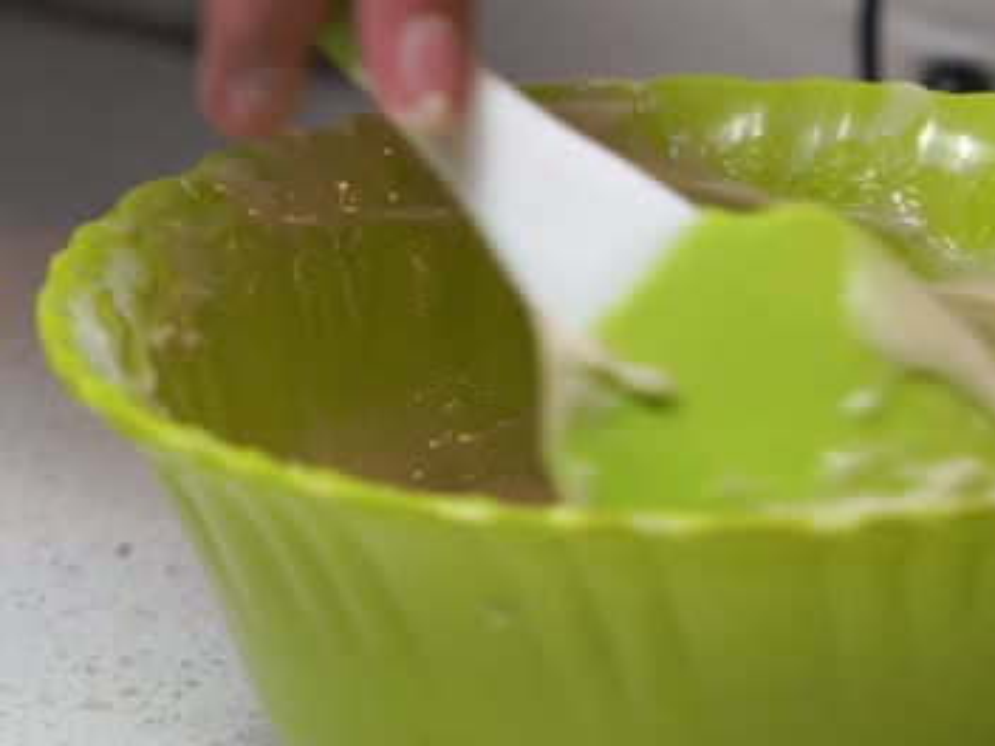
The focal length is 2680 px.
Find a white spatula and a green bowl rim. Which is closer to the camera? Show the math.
White spatula: pixel (544, 199), depth: about 60.8 cm
Green bowl rim: pixel (496, 510), depth: about 50.3 cm
Compare the depths: 50.3 < 60.8
Closer to the camera: green bowl rim
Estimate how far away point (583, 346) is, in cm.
58.4
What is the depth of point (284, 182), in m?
0.714
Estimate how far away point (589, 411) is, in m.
0.584
